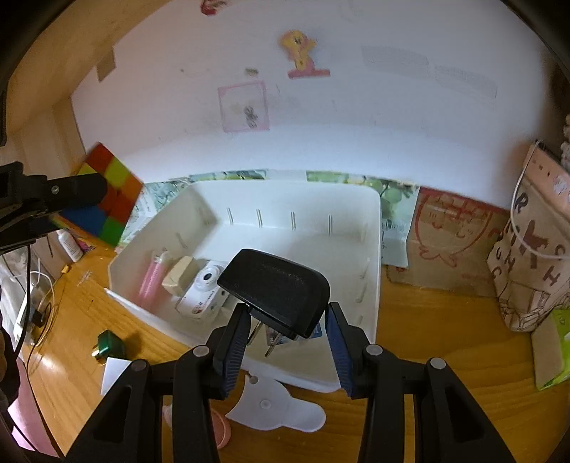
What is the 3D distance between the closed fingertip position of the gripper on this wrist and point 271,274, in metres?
0.031

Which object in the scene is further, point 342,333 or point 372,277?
point 372,277

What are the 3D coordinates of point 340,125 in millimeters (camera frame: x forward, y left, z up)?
(228, -63, 152)

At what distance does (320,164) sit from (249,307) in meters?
0.226

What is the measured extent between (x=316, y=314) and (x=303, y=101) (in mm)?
242

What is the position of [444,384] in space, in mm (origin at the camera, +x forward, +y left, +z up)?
(51, -54, -46)

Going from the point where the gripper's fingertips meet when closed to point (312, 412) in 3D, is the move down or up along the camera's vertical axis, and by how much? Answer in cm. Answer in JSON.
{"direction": "down", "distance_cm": 10.4}

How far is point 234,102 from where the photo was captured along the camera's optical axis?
0.786 ft

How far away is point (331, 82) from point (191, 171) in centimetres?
27.1

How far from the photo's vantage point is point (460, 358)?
17.0cm

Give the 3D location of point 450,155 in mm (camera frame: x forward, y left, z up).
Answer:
(198, -201, 120)

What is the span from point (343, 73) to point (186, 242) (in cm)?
34.8

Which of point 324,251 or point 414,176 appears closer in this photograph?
point 414,176

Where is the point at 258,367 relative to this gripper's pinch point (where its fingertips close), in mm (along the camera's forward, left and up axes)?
(12, 23, -46)

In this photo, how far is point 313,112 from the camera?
22.6cm

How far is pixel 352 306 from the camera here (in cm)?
24.7

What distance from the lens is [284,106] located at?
0.230 meters

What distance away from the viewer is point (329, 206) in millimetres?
306

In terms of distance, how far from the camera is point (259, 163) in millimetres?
299

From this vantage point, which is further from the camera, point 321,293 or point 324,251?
point 324,251

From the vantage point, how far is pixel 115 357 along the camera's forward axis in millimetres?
190

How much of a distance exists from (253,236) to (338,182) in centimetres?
16.2

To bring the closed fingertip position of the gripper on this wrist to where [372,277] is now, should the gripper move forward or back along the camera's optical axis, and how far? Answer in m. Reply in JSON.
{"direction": "forward", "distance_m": 0.054}

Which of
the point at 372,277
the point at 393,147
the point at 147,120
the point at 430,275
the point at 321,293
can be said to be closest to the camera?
the point at 321,293

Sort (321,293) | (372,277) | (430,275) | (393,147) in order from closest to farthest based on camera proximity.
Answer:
(321,293)
(372,277)
(393,147)
(430,275)

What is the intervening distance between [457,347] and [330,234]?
245mm

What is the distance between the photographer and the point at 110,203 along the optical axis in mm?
106
